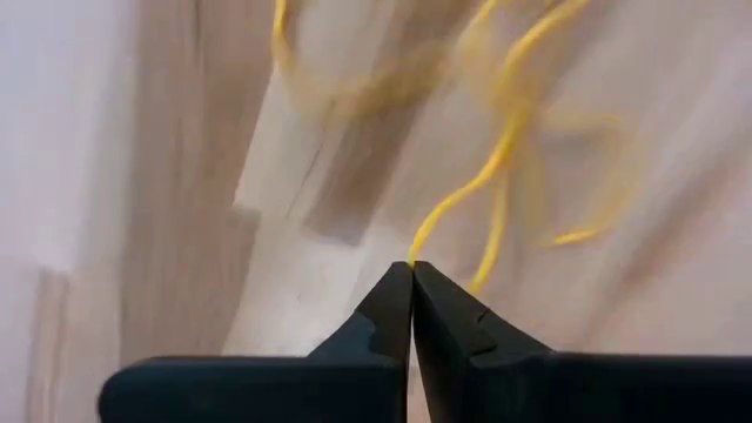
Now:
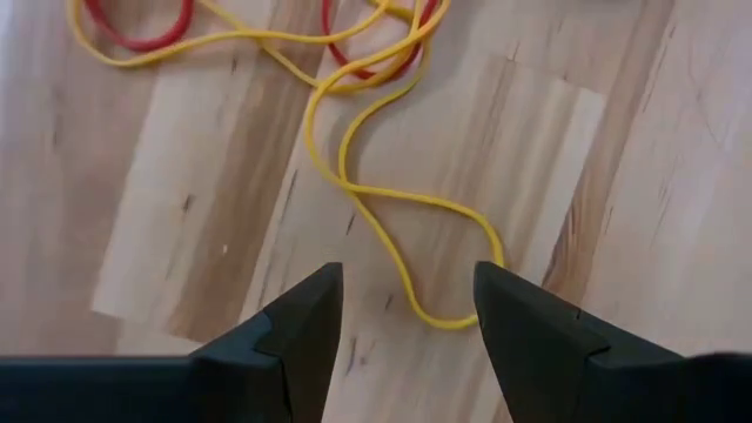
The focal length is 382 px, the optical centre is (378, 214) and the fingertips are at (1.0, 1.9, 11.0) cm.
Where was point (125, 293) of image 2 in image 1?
[268, 185]
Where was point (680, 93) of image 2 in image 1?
out of view
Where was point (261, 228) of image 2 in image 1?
[403, 138]
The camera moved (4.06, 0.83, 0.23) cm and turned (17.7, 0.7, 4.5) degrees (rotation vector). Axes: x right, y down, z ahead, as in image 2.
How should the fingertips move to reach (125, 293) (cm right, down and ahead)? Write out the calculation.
Match in image 1: (268, 185)
Lens distortion: small
Corrected for the turn = (268, 185) rotated by (-17.7, -0.7, -4.5) degrees = (262, 314)
Shift in x = 262 − 125 = 137 px
Pixels from centre = 262 − 378 = -116 px
Depth = (focal length × move right − pixels from centre × move ahead) / shift = (382 × 4.06 − (-116) × 0.23) / 137 = (1550.92 − (-26.68)) / 137 = 1577.6 / 137 = 11.5 cm
Right of the camera = (x − centre x) × depth / focal length = (125 − 378) × 11.5 / 382 = -7.6 cm
Down from the camera = (y − centre y) × depth / focal length = (293 − 214) × 11.5 / 382 = 2.4 cm
Offset = (right, down, depth) − fingertips = (-7.6, 2.4, 11.5) − (1.0, 1.9, 11.0) = (-8.6, 0.5, 0.5) cm
Would the fingertips close on that exact spot? no
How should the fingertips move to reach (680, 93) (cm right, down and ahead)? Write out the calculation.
Match in image 1: out of view, so can't triangulate
Depth ≈ 11.9 cm
Right of the camera ≈ 9.6 cm
Down from the camera ≈ -3.8 cm
Offset = (right, down, depth) − fingertips = (9.6, -3.8, 11.9) − (1.0, 1.9, 11.0) = (8.6, -5.7, 0.9) cm
Would the fingertips close on that exact spot? no
